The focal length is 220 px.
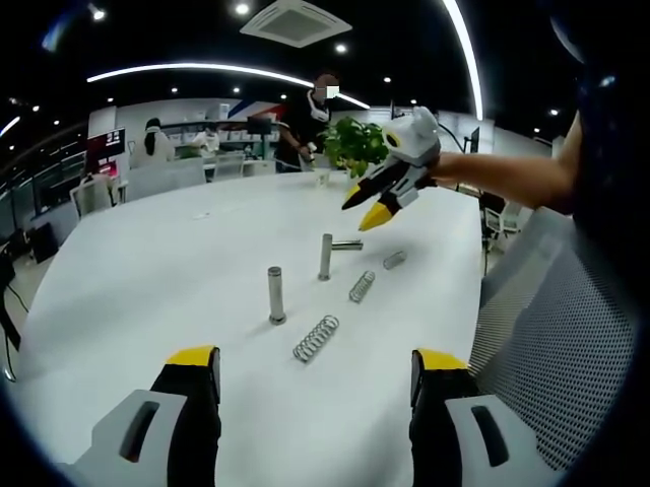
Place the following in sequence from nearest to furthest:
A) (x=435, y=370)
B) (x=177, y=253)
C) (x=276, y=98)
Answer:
(x=435, y=370) → (x=177, y=253) → (x=276, y=98)

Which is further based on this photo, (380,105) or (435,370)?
(380,105)

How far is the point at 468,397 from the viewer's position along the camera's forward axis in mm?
54

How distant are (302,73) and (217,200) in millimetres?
4318

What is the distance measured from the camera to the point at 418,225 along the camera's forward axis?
0.514m

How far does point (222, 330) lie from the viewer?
178 mm

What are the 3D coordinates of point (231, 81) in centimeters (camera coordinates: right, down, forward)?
(-205.0, -379.9, 334.7)

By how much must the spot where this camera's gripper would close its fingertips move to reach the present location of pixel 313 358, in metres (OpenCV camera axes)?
(-0.011, 0.030, 0.047)

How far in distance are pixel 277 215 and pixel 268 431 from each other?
0.460 meters

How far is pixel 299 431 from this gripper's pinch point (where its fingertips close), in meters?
0.063

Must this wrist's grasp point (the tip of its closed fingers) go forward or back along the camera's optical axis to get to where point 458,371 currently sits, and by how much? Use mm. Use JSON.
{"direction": "back", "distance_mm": 43}

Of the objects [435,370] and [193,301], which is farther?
[193,301]

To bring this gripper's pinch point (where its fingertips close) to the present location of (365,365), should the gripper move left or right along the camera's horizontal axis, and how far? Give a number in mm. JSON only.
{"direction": "right", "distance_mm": 31}

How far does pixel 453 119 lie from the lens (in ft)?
11.127

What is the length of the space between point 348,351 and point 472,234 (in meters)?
0.543

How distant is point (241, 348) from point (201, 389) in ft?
0.347

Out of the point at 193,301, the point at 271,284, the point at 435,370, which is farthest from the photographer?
the point at 193,301

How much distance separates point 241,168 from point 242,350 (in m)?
3.052

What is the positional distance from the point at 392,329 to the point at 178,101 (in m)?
5.083

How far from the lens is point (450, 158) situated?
0.875ft

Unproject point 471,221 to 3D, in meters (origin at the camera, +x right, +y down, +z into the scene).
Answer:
(0.543, -0.109, 0.642)

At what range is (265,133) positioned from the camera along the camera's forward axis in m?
3.408

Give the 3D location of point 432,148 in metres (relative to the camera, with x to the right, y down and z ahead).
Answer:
(0.155, -0.146, 0.250)

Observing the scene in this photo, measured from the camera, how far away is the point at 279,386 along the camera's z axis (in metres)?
0.135

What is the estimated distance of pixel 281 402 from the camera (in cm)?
12.3

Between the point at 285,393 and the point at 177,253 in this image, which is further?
the point at 177,253

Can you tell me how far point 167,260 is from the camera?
0.914ft
